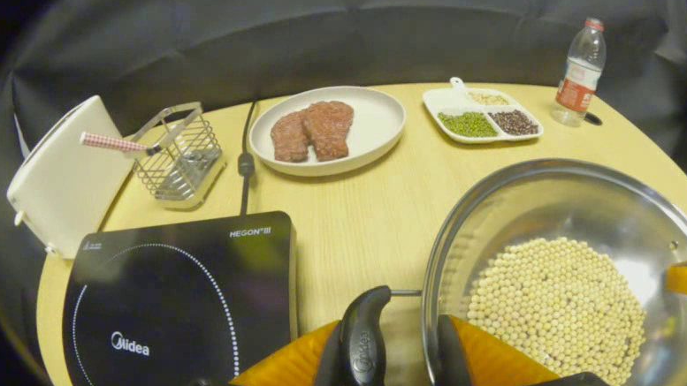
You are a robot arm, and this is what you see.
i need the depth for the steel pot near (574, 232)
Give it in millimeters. 187 mm
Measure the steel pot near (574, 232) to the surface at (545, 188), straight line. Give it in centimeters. 6.4 cm
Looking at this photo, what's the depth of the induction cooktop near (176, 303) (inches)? 6.8 in
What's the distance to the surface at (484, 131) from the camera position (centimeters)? 33.2 cm
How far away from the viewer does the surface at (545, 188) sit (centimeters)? 18.2 cm
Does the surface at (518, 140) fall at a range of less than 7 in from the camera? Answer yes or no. no
